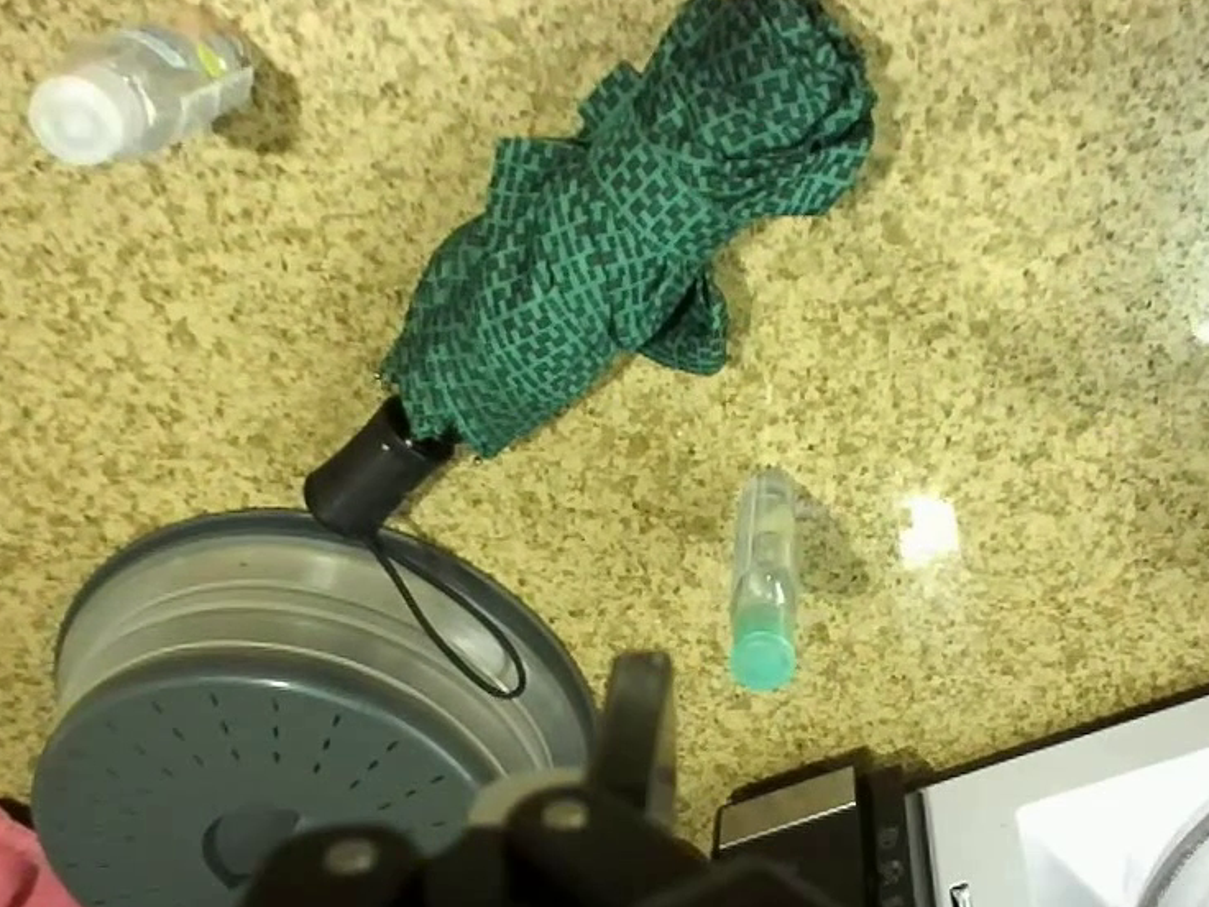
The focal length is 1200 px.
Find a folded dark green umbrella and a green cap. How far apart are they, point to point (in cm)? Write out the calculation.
Folded dark green umbrella: at (628, 239), depth ≈ 39.8 cm
Green cap: at (764, 659), depth ≈ 42.8 cm
Difference across the image ≈ 14.8 cm
Depth difference = 42.8 − 39.8 = 3.0 cm
Straight-line distance = √(difference across the image² + depth difference²) = √(14.8² + 3.0²) = 15.1 cm
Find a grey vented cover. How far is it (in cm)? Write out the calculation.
Pixel: (171, 797)
Edge pixels: (38, 832), (492, 581)
Apparent span = √((492 − 38)² + (832 − 581)²) = 519 px
Actual span ≈ 22.1 cm
Depth = focal length × actual span / apparent span = 1200 × 22.1 / 519 = 51.1 cm
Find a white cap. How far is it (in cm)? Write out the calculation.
Pixel: (81, 120)
Edge pixels: (39, 139), (135, 91)
Apparent span = √((135 − 39)² + (139 − 91)²) = 107 px
Actual span ≈ 3.0 cm
Depth = focal length × actual span / apparent span = 1200 × 3.0 / 107 = 33.6 cm
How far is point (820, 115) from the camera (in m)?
0.378
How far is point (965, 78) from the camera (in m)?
0.424
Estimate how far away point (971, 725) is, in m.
0.592
